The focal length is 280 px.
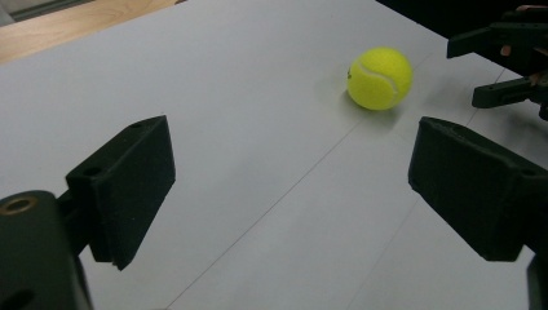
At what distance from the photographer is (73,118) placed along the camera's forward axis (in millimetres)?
259

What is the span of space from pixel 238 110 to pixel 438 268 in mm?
232

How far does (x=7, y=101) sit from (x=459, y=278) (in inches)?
16.95

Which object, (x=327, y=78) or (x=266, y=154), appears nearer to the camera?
(x=266, y=154)

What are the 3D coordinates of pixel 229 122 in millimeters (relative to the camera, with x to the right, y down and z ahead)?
(-45, -33, 283)

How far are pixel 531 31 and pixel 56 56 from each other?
49.3 centimetres

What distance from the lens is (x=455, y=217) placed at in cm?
7.8

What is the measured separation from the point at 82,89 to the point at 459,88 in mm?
454

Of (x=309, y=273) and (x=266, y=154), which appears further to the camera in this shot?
(x=266, y=154)

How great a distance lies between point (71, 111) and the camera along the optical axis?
10.35 inches

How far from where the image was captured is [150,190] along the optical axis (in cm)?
8.4

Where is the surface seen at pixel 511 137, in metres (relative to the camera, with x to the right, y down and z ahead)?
(0.285, -0.021, 0.334)

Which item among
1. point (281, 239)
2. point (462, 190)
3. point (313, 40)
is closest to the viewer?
point (462, 190)

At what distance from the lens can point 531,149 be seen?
1.075 ft

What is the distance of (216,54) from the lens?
13.33 inches

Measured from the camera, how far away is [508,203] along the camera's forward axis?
0.063m

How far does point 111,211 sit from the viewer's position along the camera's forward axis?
67mm

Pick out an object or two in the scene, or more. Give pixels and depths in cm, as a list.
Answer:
- ball (379, 78): 27.6 cm
